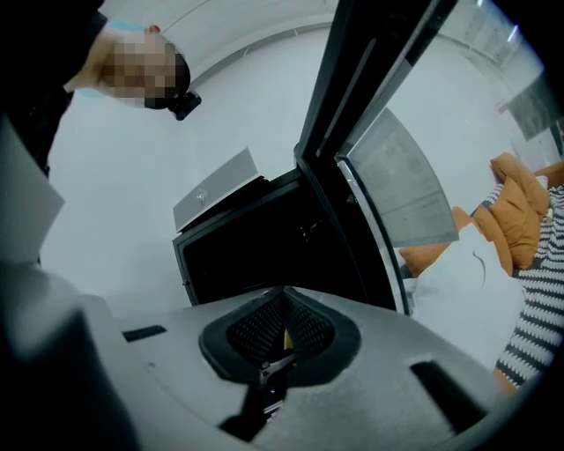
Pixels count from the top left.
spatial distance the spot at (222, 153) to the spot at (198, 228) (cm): 52.8
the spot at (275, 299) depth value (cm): 9.4
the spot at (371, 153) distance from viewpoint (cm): 10.0
